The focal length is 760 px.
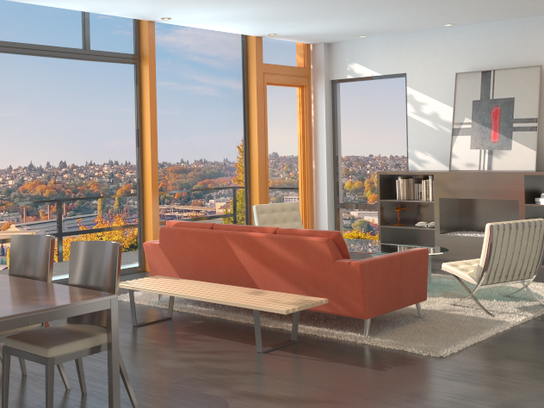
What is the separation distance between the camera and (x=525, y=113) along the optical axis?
952cm

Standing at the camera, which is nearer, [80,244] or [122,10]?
[80,244]

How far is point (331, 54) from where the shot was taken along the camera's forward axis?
11.8 metres

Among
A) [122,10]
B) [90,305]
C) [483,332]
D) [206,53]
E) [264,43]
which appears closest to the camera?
[90,305]

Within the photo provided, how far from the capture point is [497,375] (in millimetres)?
5000

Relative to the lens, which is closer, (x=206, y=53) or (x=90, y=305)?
(x=90, y=305)

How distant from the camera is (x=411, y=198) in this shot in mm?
10365

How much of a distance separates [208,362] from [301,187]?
664cm

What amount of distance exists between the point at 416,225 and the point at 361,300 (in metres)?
4.81

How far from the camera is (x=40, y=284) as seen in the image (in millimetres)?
4749

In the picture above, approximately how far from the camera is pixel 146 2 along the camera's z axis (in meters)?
8.28

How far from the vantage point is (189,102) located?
10.3 m

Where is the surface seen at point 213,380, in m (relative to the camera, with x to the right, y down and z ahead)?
(-0.38, 1.15, 5.11)

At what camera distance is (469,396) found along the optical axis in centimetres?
461

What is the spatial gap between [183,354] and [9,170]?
3.73 m

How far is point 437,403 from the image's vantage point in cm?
451

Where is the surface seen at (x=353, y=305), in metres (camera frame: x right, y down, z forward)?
(0.63, 0.78, 5.93)

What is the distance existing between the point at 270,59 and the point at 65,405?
7530mm

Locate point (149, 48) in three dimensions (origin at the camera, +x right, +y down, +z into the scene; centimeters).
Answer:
(-153, -194, 949)

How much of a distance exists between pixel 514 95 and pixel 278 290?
16.1ft

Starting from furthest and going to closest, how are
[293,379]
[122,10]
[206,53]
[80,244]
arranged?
[206,53]
[122,10]
[293,379]
[80,244]

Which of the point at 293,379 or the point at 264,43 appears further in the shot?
the point at 264,43

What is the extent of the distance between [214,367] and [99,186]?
444 cm
